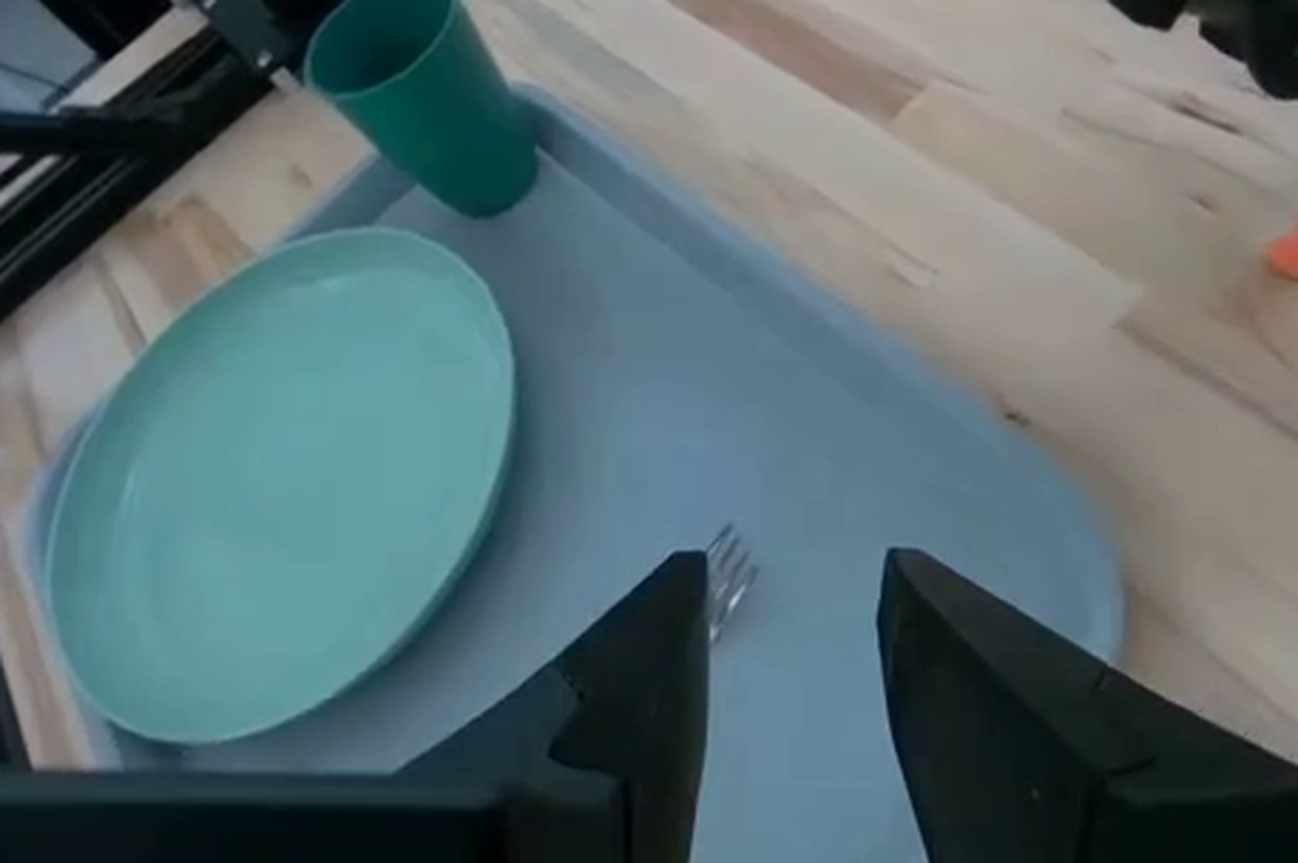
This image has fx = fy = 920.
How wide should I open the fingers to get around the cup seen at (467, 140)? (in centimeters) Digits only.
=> 6.8
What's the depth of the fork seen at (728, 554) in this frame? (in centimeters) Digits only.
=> 36.0
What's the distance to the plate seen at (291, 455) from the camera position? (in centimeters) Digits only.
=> 45.7
